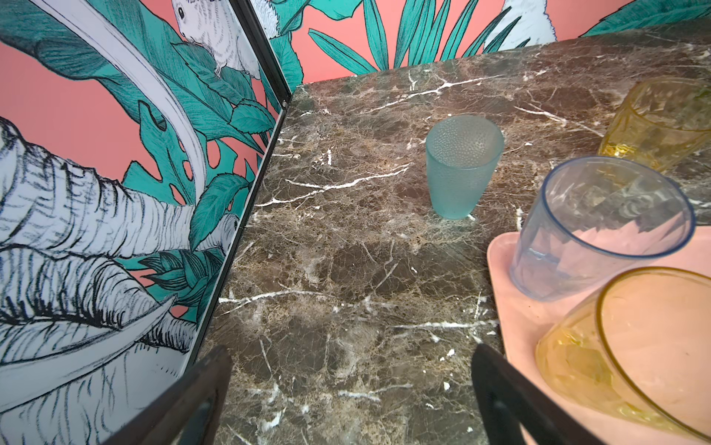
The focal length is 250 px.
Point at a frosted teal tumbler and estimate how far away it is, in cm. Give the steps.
Position in the image: (465, 141)
Endpoints: (426, 151), (490, 179)
Span in pixels = sqrt((490 - 426)^2 + (179 - 151)^2) = 70 px
Actual span ≈ 7.5 cm
Distance = focal length * actual span / span in pixels = 250 * 7.5 / 70 = 26.8 cm
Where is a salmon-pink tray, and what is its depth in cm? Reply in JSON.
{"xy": [527, 317], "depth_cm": 27.3}
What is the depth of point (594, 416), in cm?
22.5
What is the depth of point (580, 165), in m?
0.199
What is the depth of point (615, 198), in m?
0.205
